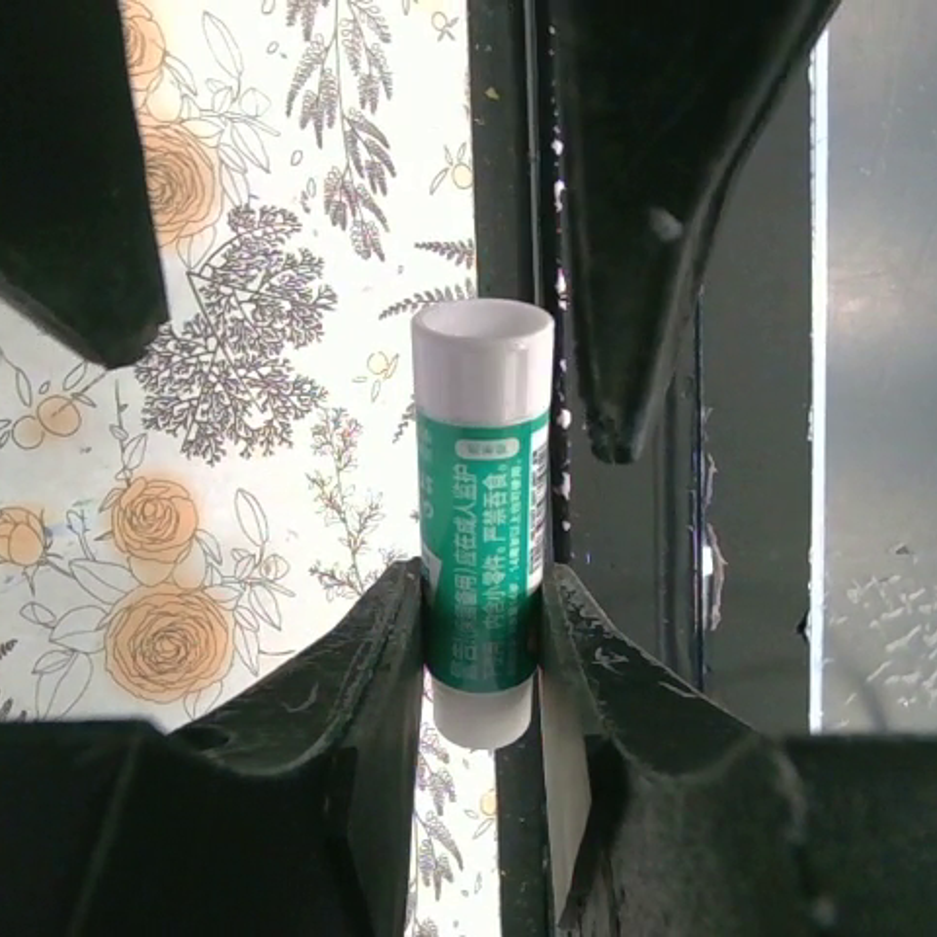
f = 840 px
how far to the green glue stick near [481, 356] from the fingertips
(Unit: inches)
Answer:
around 2.1 in
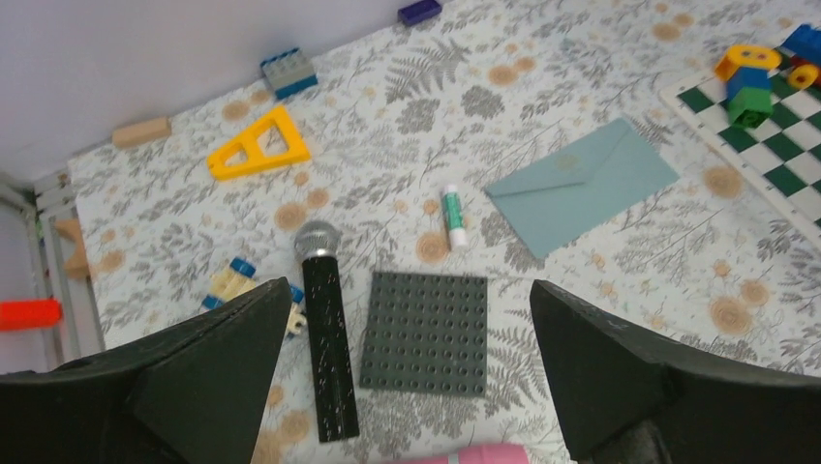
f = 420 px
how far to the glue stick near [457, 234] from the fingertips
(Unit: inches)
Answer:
around 13.2 in
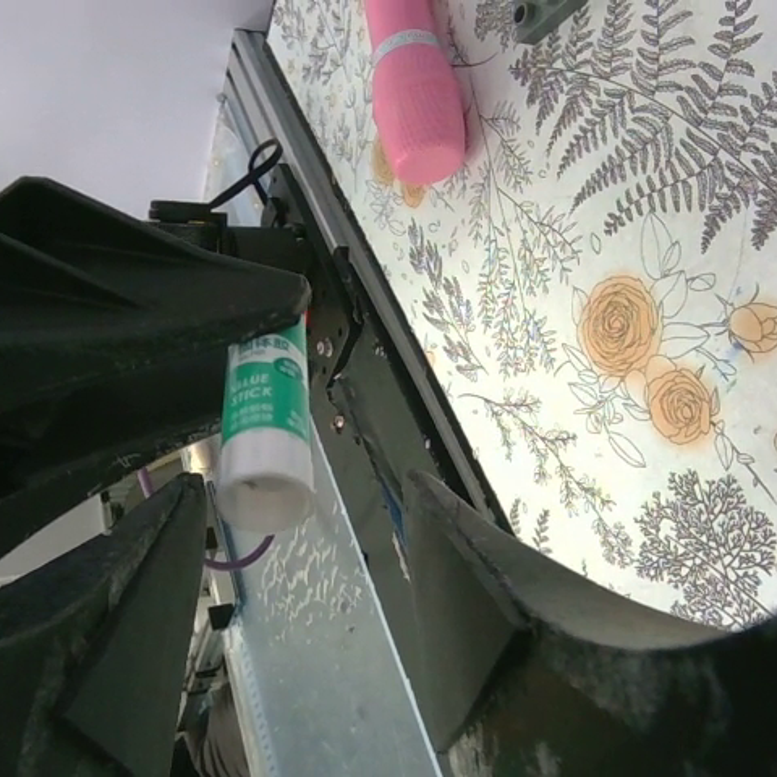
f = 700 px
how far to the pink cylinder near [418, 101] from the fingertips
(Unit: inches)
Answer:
around 10.0 in
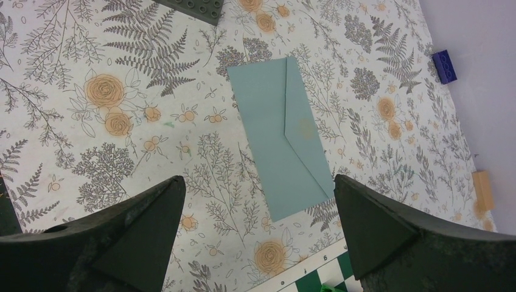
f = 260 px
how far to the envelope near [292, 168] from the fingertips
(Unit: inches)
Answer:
around 9.2 in
